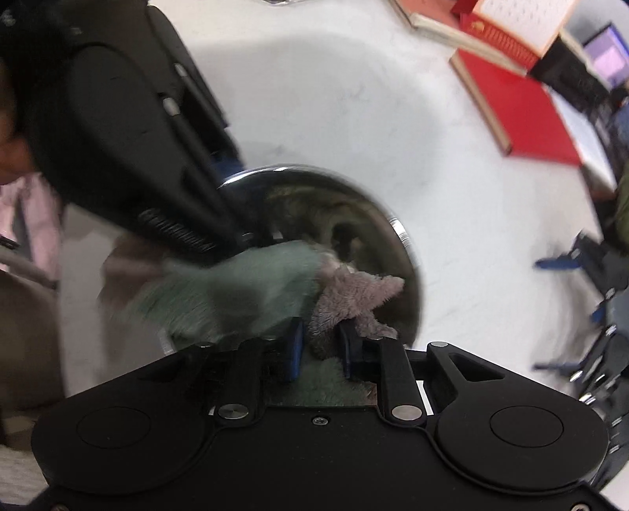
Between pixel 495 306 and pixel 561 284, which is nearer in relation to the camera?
pixel 495 306

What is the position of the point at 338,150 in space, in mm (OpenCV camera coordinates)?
(19, -97, 258)

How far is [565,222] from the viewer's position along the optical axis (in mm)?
338

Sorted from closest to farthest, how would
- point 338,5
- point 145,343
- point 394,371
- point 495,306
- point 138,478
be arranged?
point 138,478 < point 394,371 < point 145,343 < point 495,306 < point 338,5

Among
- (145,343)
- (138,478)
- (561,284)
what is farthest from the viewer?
(561,284)

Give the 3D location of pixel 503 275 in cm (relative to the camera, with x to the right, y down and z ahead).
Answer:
(19.8, 1.9, 27.1)

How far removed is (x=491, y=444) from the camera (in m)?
0.041

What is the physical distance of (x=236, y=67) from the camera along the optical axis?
259 mm

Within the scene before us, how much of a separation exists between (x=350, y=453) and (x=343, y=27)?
0.455m

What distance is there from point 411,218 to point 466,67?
30.2cm

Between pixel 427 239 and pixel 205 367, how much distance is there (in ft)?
0.748

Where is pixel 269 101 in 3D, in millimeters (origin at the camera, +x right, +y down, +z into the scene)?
(-46, -151, 255)

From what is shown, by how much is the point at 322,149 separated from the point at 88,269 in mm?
222

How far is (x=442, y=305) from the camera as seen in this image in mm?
243

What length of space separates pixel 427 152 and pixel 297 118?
0.141 meters

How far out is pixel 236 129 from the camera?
9.39 inches

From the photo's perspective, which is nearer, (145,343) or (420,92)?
(145,343)

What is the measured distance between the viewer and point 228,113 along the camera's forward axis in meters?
0.241

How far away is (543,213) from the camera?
323 mm

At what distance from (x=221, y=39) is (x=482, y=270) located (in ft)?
1.276

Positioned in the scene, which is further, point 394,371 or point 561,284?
point 561,284

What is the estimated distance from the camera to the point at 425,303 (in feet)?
0.784

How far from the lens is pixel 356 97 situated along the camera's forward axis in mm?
284
